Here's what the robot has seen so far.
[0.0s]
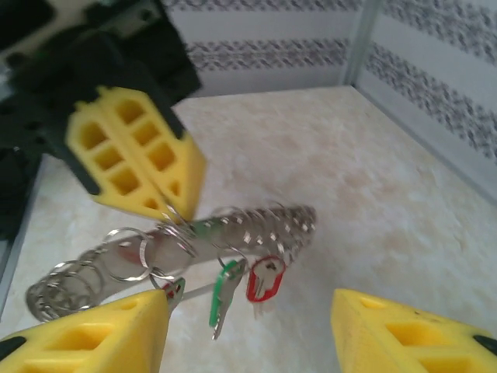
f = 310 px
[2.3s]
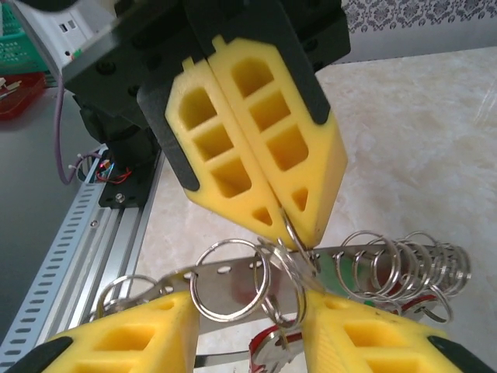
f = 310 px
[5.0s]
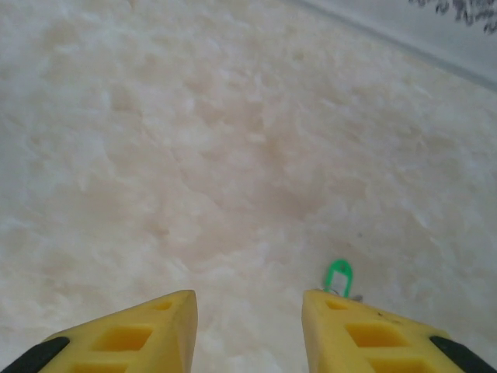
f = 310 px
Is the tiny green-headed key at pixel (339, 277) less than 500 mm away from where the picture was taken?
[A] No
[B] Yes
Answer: [B] Yes
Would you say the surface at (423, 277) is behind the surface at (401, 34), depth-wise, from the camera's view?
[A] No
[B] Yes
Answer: [A] No
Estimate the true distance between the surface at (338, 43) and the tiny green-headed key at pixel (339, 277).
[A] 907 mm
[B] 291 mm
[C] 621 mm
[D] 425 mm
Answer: [B] 291 mm
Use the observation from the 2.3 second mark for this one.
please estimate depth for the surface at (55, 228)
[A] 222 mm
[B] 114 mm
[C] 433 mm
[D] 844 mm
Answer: [C] 433 mm
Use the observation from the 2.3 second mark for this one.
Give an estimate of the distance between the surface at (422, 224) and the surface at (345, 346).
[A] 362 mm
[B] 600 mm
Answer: [A] 362 mm
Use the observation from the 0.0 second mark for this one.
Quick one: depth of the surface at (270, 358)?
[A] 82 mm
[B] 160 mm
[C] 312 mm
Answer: [C] 312 mm
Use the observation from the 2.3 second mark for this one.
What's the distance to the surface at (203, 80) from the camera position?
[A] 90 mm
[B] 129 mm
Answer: [A] 90 mm
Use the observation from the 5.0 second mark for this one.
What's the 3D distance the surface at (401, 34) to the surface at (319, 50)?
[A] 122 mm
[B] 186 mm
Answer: [A] 122 mm
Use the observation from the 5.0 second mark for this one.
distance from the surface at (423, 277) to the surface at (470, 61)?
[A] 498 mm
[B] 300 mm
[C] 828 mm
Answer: [B] 300 mm
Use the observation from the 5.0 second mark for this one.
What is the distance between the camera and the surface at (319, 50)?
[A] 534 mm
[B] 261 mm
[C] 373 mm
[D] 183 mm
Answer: [C] 373 mm
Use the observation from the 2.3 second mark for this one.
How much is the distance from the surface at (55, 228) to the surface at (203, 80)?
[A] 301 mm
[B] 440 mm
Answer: [B] 440 mm
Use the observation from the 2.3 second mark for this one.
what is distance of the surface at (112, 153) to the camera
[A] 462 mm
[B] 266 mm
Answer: [A] 462 mm
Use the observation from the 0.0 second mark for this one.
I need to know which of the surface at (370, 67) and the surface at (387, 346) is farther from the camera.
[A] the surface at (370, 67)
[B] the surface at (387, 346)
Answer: [A] the surface at (370, 67)
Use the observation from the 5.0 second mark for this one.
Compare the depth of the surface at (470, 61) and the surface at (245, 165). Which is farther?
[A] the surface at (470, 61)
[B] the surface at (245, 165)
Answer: [A] the surface at (470, 61)
